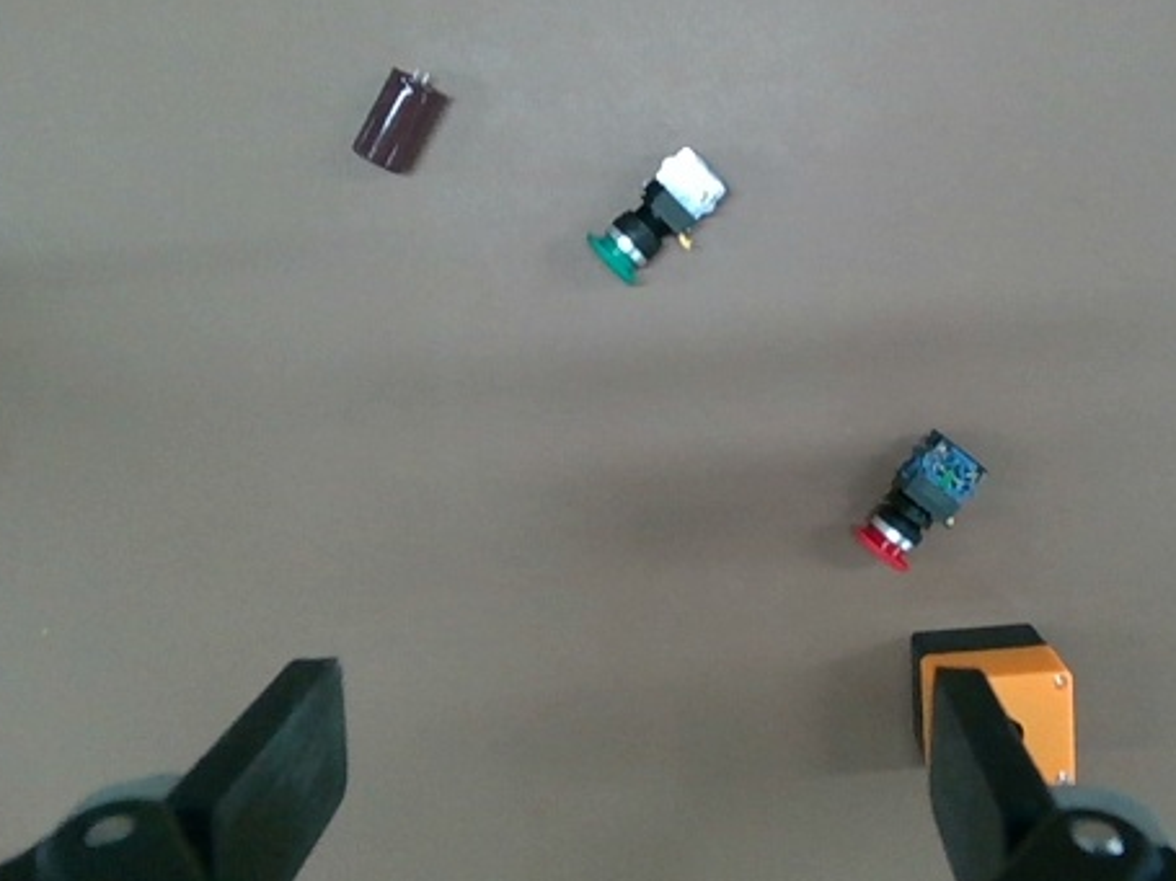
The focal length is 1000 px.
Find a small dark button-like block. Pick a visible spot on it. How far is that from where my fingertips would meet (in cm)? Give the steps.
Where the fingertips would meet: pixel (646, 688), depth ≈ 16.4 cm
Small dark button-like block: pixel (409, 107), depth ≈ 54.0 cm
Ahead = object depth - fingertip depth = 54.0 - 16.4 = 37.6 cm
Right of the fingertips ≈ -15.3 cm
Down from the fingertips ≈ -17.7 cm
Distance = sqrt(ahead^2 + right^2 + down^2) = sqrt(37.6^2 + (-15.3)^2 + (-17.7)^2) = 44.3 cm
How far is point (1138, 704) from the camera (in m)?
0.613
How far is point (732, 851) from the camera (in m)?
0.625
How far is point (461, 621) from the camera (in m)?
0.604
